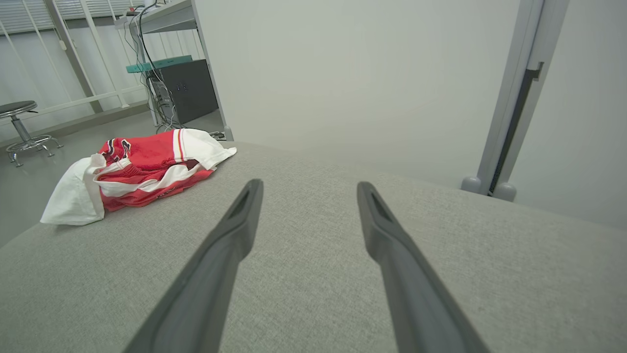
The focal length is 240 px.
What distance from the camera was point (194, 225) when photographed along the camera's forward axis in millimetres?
306

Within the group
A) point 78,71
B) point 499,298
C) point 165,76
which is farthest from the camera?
point 78,71

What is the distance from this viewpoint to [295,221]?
0.959 ft

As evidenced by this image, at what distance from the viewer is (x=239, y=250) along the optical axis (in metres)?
0.079

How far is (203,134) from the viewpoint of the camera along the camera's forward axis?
1.641 feet

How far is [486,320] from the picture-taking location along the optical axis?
0.176 metres

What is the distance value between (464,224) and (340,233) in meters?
0.144

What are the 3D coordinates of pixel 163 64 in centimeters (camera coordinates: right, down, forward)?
(-108.4, -80.6, 172.9)

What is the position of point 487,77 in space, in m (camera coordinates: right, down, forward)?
(0.353, -0.194, 0.469)

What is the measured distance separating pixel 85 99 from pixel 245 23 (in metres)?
2.297

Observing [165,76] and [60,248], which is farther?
[165,76]

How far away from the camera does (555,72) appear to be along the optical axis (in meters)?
0.407

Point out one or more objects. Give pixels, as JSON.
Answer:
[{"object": "garment", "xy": [142, 169]}]

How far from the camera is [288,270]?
0.760 ft

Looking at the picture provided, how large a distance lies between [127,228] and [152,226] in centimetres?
3.7

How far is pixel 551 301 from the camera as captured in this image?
0.182 meters

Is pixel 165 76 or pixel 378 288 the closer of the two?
pixel 378 288

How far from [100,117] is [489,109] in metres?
2.947
